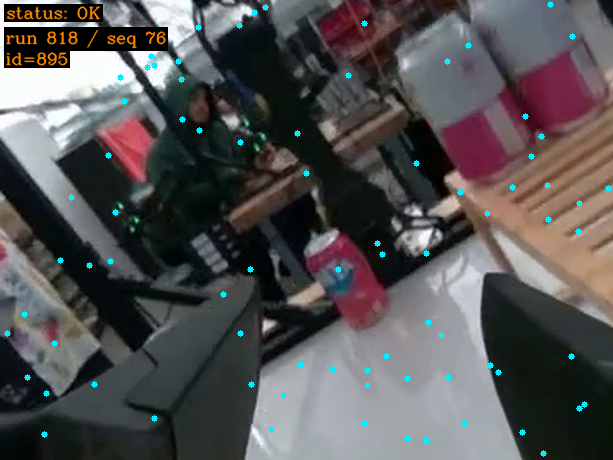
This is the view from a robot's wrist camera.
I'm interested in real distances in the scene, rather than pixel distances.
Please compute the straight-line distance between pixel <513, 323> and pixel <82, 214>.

4.84m.

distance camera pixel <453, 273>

0.72m.

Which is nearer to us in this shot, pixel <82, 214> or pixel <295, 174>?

Pixel <295, 174>.

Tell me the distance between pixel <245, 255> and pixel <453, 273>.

1.70m.

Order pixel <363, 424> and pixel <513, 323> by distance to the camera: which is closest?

Pixel <513, 323>.

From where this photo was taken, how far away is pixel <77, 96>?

4.59m.

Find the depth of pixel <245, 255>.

2.36m.

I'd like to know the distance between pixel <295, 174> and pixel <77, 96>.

3.13m.

